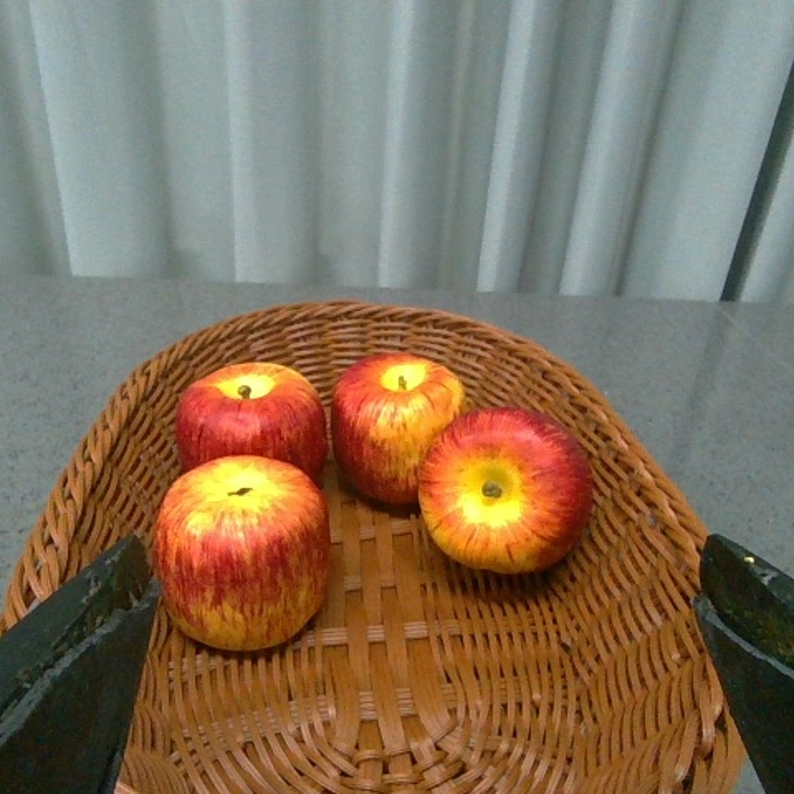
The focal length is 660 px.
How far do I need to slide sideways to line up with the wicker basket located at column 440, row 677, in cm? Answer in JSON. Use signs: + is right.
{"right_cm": 2.4}

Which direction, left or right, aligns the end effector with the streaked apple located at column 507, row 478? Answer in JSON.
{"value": "right"}

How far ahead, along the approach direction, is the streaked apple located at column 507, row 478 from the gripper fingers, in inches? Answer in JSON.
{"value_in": 5.3}

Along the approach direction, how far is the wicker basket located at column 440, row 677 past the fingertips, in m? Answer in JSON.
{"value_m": 0.089}

